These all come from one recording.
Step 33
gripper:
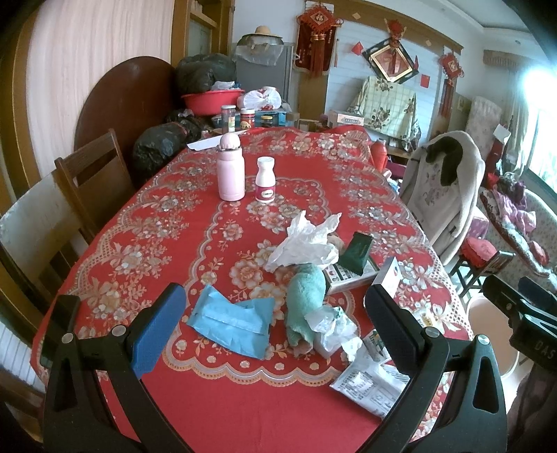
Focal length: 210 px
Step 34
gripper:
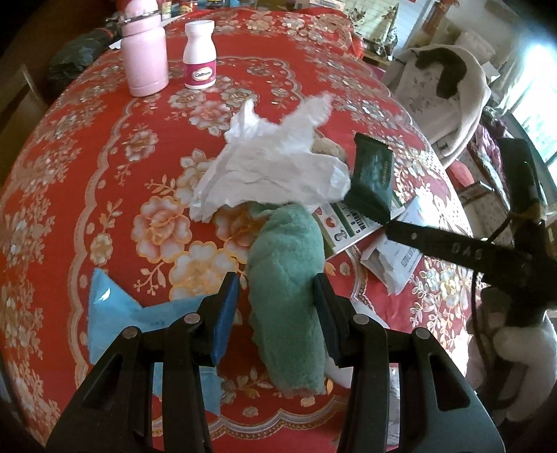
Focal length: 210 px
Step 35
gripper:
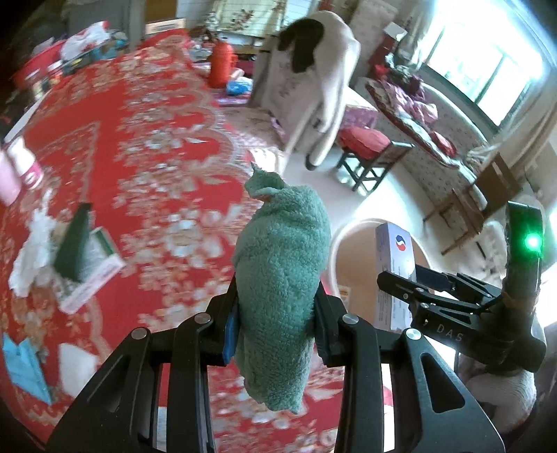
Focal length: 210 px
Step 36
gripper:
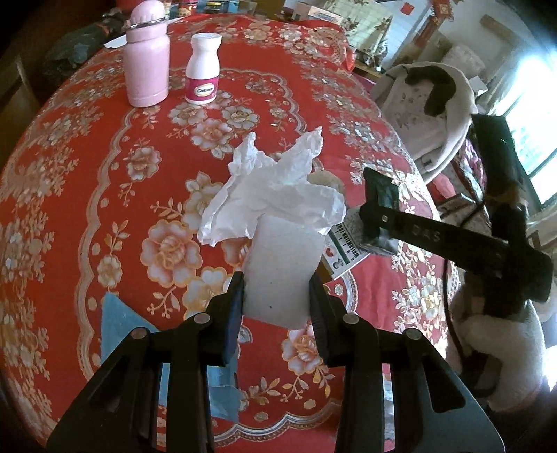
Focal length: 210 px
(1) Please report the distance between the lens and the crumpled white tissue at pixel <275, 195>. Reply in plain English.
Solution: It's 17.5 centimeters away.
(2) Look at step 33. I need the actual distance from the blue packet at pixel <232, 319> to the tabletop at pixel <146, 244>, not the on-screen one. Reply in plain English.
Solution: They're about 26.5 centimeters apart.
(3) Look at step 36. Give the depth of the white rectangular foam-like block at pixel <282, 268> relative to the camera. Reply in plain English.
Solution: Around 11.1 centimeters.
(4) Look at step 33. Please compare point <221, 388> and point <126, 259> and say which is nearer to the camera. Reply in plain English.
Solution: point <221, 388>
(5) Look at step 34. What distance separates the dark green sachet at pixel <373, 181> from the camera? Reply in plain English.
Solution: Maybe 16.0 centimeters.
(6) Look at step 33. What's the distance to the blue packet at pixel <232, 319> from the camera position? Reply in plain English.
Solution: It's roughly 26.3 centimeters from the lens.
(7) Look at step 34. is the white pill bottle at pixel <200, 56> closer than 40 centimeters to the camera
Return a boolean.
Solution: True
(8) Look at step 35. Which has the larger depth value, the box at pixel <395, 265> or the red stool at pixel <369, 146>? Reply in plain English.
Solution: That's the red stool.
